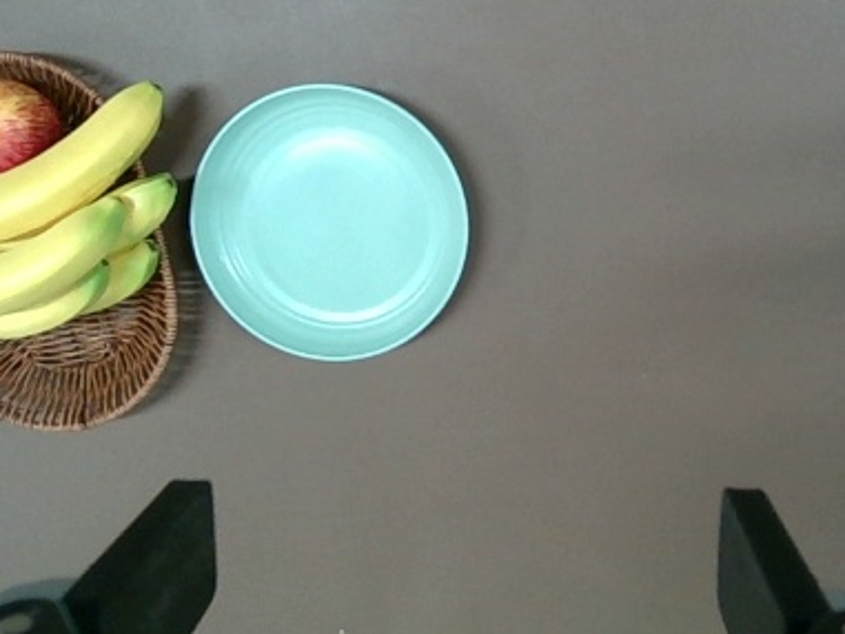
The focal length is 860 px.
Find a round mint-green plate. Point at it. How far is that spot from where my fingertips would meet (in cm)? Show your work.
Where the fingertips would meet: at (467, 536), depth ~ 16.4 cm
Round mint-green plate: at (329, 222), depth ~ 62.5 cm
Forward = object depth - fingertip depth = 62.5 - 16.4 = 46.1 cm
Right of the fingertips ~ -12.9 cm
Down from the fingertips ~ -5.4 cm
Total distance = sqrt(forward**2 + right**2 + down**2) = sqrt(46.1**2 + (-12.9)**2 + (-5.4)**2) = 48.2 cm
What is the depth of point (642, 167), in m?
0.611
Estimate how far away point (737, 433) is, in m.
0.644
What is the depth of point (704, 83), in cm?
59.9
